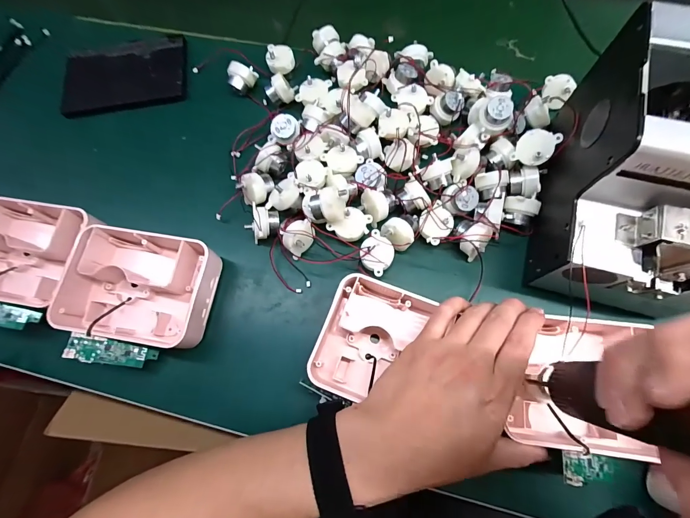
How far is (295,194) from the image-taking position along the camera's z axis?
13.44 inches

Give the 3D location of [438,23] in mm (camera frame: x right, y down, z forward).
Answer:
(136, -342, 499)

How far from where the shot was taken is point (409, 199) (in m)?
0.338

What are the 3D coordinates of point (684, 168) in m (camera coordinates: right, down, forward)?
(0.212, -0.057, 0.215)

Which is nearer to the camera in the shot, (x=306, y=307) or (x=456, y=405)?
(x=456, y=405)

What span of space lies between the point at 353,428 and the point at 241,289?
18.1 centimetres

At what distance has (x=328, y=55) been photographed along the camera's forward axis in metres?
0.391

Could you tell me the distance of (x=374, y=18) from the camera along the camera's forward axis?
498 mm

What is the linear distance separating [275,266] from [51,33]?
0.448m

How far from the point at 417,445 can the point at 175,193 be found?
15.40 inches

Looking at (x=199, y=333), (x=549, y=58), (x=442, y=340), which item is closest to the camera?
(x=442, y=340)

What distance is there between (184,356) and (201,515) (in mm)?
152

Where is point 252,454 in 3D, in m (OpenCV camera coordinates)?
(-0.062, 0.130, 0.229)

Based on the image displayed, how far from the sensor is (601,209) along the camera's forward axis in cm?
26.2

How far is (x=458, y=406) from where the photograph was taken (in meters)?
0.223

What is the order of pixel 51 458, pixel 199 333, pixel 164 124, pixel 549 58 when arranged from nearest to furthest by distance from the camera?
pixel 199 333 < pixel 164 124 < pixel 549 58 < pixel 51 458

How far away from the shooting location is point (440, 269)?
0.343m

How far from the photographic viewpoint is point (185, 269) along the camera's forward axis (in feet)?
1.065

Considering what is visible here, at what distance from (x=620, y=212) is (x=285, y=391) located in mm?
318

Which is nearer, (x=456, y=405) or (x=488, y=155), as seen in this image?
(x=456, y=405)

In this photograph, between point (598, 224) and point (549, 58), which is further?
point (549, 58)

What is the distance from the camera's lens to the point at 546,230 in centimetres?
31.5

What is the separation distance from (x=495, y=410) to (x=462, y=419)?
0.024 meters
